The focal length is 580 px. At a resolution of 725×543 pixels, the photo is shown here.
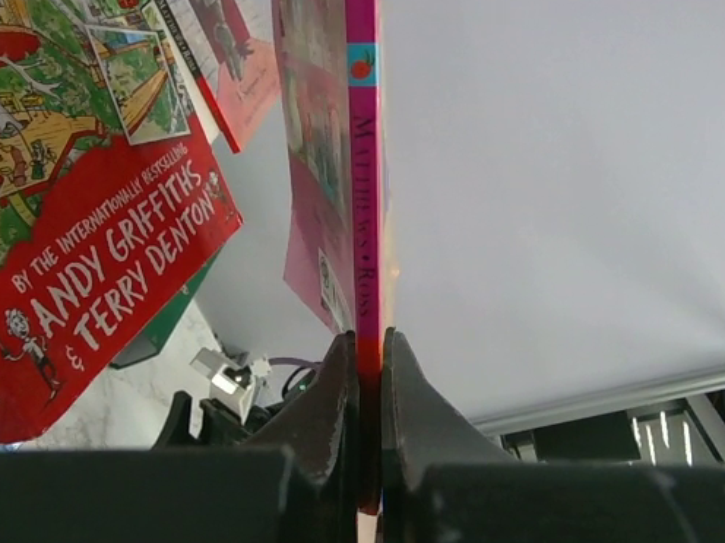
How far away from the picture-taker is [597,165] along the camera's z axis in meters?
0.838

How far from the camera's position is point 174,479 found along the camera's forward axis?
0.034 metres

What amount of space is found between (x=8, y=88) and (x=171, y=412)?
0.516m

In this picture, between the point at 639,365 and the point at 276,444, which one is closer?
the point at 276,444

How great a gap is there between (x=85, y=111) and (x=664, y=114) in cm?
82.3

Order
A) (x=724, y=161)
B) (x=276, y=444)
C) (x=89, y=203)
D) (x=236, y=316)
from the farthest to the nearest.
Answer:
(x=236, y=316) → (x=724, y=161) → (x=89, y=203) → (x=276, y=444)

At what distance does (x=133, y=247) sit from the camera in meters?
0.176

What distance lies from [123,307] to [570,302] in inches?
35.35

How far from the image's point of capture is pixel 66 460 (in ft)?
0.113

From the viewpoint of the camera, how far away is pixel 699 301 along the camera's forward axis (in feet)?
3.071

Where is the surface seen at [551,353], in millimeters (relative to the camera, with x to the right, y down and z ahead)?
(338, 147, 1015)

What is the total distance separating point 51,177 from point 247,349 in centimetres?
96.9

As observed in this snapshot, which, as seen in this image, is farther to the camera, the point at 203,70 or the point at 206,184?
the point at 203,70

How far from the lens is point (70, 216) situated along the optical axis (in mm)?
155

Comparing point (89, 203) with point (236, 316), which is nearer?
point (89, 203)

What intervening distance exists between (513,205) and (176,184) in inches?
29.49

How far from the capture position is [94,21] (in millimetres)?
179

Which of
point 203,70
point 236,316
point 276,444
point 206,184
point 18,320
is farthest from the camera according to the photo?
point 236,316

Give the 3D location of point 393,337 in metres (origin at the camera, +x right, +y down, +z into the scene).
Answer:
(0.007, 0.014, 0.126)

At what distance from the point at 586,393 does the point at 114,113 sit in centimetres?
104.2

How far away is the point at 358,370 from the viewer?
0.107 metres

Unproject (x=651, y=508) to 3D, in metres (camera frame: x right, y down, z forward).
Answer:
(0.016, 0.013, 0.031)

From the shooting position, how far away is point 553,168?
2.783 feet
